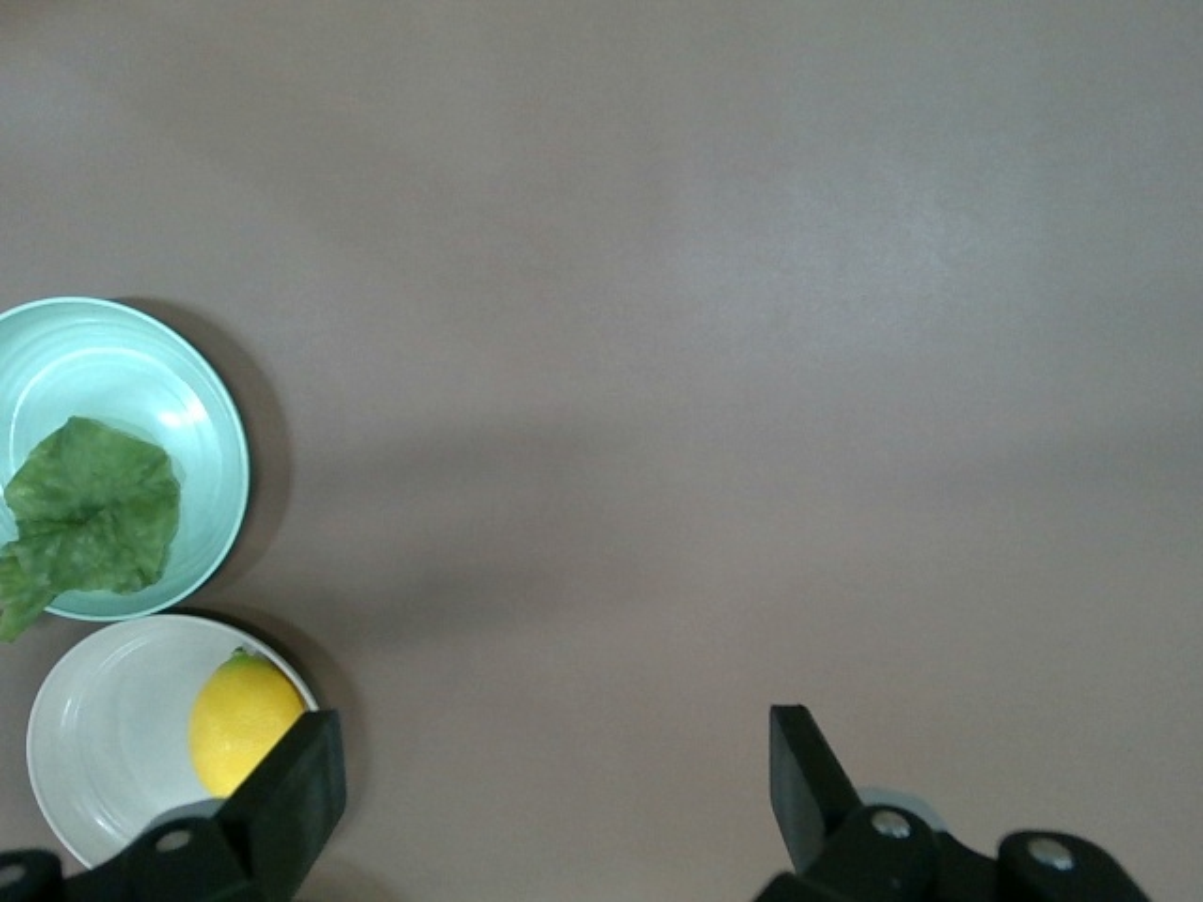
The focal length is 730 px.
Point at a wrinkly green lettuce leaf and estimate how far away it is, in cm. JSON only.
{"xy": [94, 497], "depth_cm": 44.7}
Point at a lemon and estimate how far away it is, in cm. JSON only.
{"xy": [249, 703], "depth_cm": 41.9}
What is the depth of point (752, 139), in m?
0.42
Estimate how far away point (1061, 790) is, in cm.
46.0
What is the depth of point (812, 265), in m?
0.42
